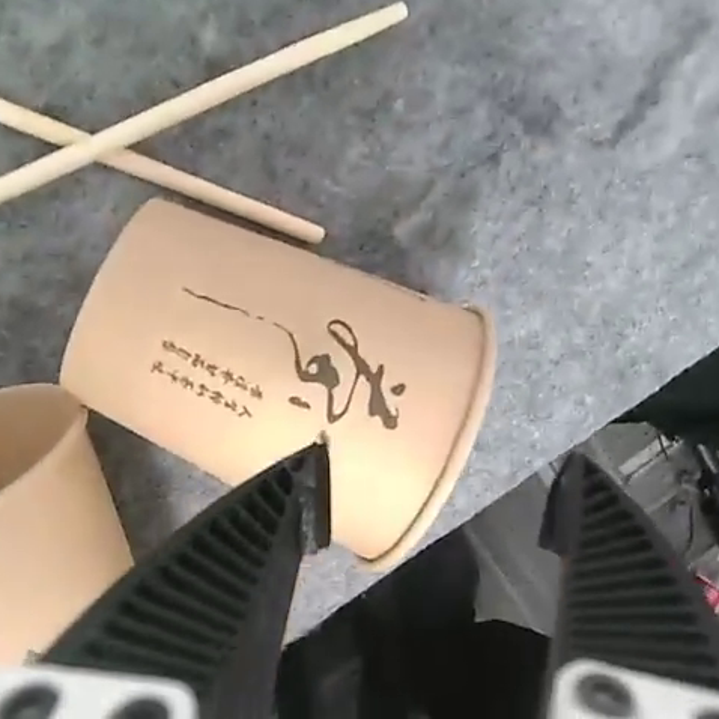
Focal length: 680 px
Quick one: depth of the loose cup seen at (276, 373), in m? 0.143 metres
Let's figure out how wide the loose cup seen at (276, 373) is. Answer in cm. 5.7 centimetres
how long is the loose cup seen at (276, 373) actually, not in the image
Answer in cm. 9.0 centimetres
